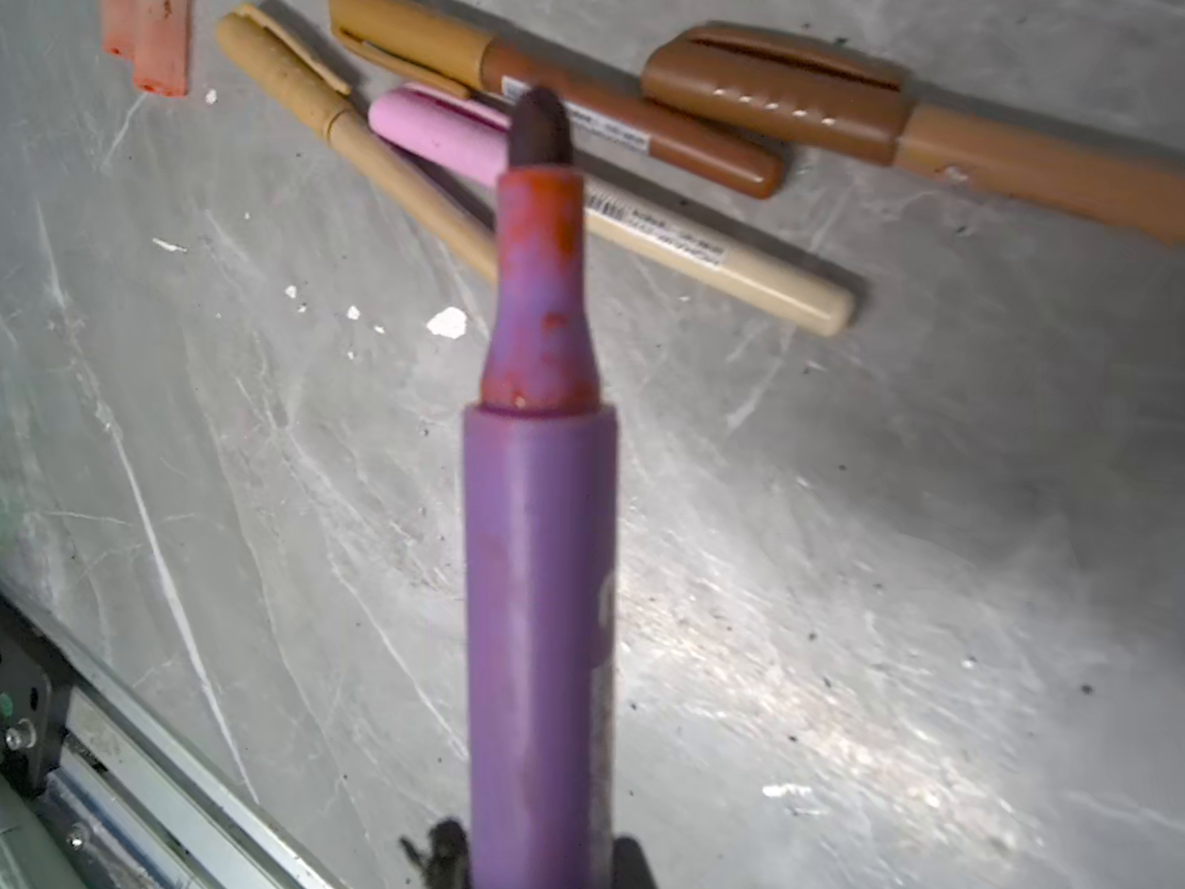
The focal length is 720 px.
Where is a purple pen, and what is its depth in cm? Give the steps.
Pixel: (541, 425)
Edges: (467, 609), (613, 611)
Size in pixels = √((613 - 467)² + (611 - 609)²) = 146 px
Actual size ≈ 1.4 cm
Depth = focal length · actual size / size in pixels = 720 · 1.4 / 146 = 6.9 cm
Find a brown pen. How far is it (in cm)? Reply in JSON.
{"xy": [399, 33], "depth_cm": 19.3}
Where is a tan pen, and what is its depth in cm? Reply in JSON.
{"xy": [256, 43], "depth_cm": 21.8}
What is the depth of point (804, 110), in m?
0.150
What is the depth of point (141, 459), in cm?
28.4
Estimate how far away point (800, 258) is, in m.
0.164
